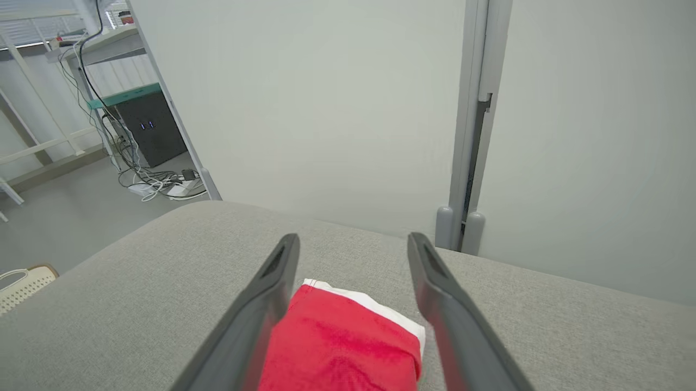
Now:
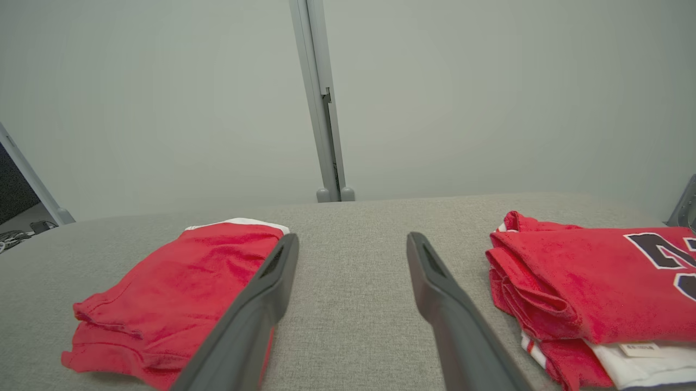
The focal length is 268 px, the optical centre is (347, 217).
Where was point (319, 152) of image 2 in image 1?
[455, 166]
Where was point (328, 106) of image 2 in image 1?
[484, 115]
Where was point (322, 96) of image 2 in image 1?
[478, 102]
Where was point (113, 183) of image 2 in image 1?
[247, 156]
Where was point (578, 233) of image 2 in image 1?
out of view
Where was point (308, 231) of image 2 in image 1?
hidden
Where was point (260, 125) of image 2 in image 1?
[393, 125]
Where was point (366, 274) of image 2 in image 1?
out of view
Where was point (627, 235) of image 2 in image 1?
out of view
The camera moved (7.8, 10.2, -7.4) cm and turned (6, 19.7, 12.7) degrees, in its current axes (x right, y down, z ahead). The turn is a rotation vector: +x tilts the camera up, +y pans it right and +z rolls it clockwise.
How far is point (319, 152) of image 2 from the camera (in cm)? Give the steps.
In image 1: (455, 166)
Lens distortion: small
Without the rotation = (455, 166) rotated by (-6, -19.7, -12.7) degrees = (348, 186)
Parallax in y = 186 - 152 = 34 px
Pixels from centre = 186 - 217 = -31 px
Depth = (focal length × move down - pixels from centre × move ahead) / parallax = (268 × 10.2 - (-31) × (-7.4)) / 34 = (2733.6 - 229.4) / 34 = 2504.2 / 34 = 73.7 cm
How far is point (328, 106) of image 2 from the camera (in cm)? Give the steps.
In image 1: (484, 115)
Lens distortion: small
Without the rotation = (484, 115) rotated by (-6, -19.7, -12.7) degrees = (361, 139)
Parallax in x = 361 - 328 = 33 px
Pixels from centre = 361 - 347 = 14 px
Depth = (focal length × move right - pixels from centre × move ahead) / parallax = (268 × 7.8 - 14 × (-7.4)) / 33 = (2090.4 - (-103.6)) / 33 = 2194 / 33 = 66.5 cm
